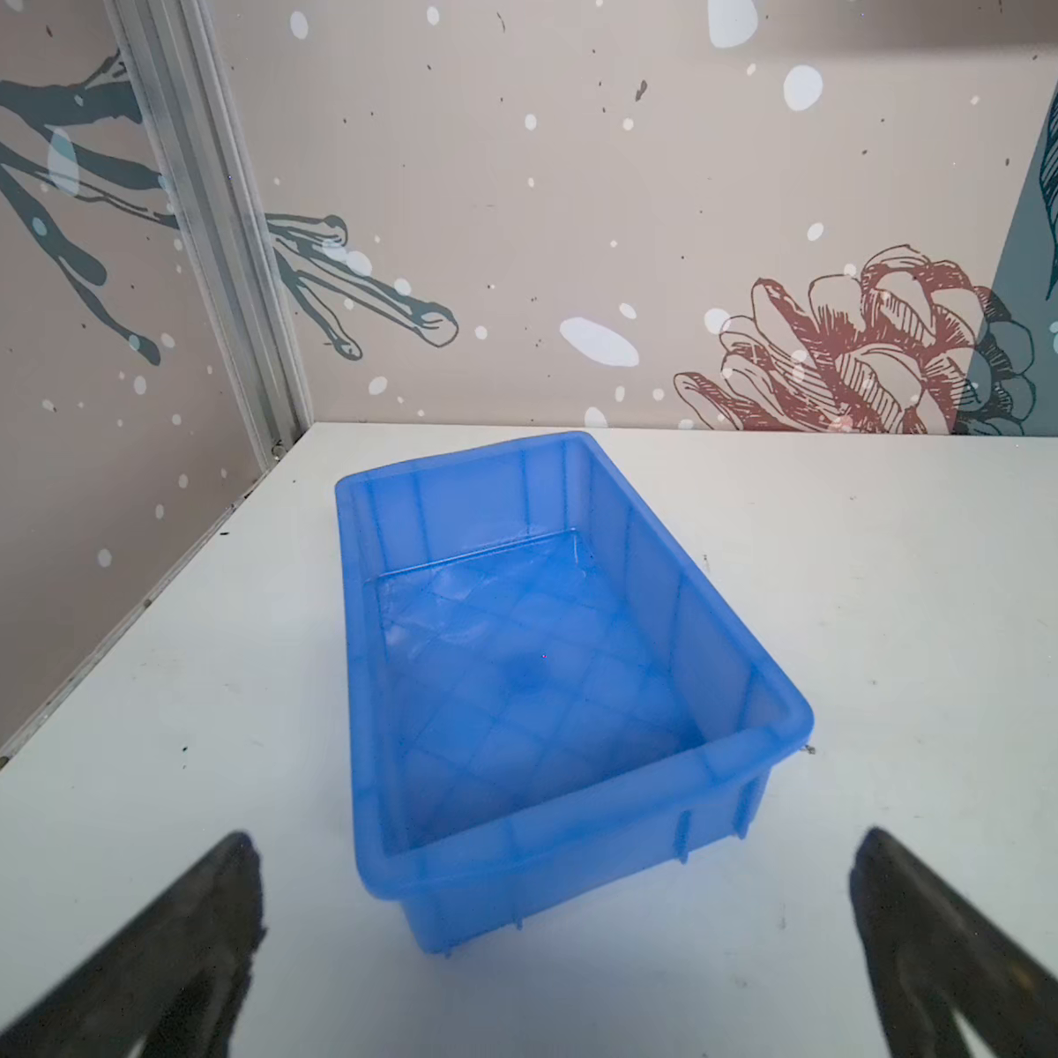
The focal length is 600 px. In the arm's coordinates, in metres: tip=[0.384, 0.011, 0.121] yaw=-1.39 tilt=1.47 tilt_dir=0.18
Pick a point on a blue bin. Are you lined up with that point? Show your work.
Blue bin: at (574, 714)
Spot straight below the gripper: below the image
Gap right in the image ≈ 0.010 m
Gap up in the image ≈ 0.114 m
Image right, in the arm's axes = (cos(yaw), sin(yaw)) = (cos(-1.39), sin(-1.39)) = (0.180, -0.984)
Image up, in the arm's axes = (-sin(yaw), cos(yaw)) = (0.984, 0.180)
Move = gap right × image right + gap up × image up = 0.010 × (0.180, -0.984) + 0.114 × (0.984, 0.180) = (0.114, 0.011) m
New position = tip + move = (0.384, 0.011) + (0.114, 0.011) = (0.498, 0.022) m
Distance to move = √(0.114² + 0.011²) = 0.115 m
Lined up (within 0.02 m)? 0.115 ≥ 0.02, so no
